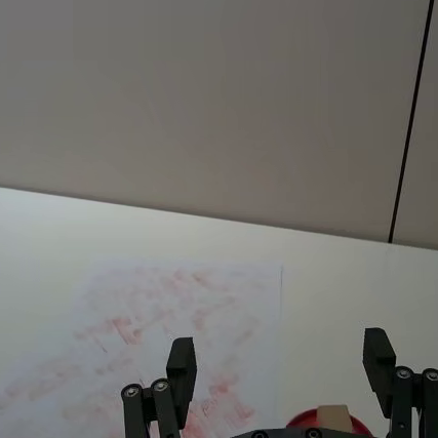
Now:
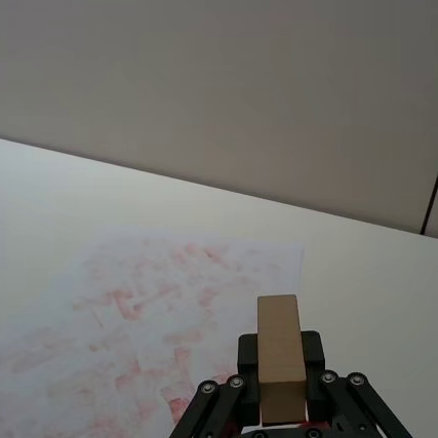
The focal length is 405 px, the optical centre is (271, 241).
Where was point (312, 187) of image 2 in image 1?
[286, 208]
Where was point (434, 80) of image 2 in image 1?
[384, 107]
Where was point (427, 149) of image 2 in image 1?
[385, 166]
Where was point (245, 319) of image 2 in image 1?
[235, 335]
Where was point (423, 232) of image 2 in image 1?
[390, 240]
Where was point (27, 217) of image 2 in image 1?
[23, 260]
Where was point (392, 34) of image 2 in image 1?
[343, 70]
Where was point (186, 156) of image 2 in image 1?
[167, 189]
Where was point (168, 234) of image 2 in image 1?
[157, 263]
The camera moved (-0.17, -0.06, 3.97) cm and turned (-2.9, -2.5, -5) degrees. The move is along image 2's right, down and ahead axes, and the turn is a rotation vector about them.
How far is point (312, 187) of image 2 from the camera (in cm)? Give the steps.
In image 1: (286, 208)
Lens distortion: small
With the camera's turn undone = (286, 208) rotated by (2.9, 2.5, 5) degrees = (308, 189)
Shift in x = 308 - 312 = -4 px, too small to triangulate
Estimated depth: about 50.5 cm
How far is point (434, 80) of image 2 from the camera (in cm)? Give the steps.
In image 1: (384, 107)
Lens distortion: small
With the camera's turn undone = (384, 107) rotated by (2.9, 2.5, 5) degrees = (418, 93)
Shift in x = 418 - 434 = -16 px
Pixels from centre = 418 - 271 = 147 px
Depth = (focal length * move right - pixels from centre * move ahead) / shift = (405 * (-0.17) - 147 * 3.97) / (-16) = (-68.85 - 583.59) / (-16) = -652.44 / (-16) = 40.8 cm
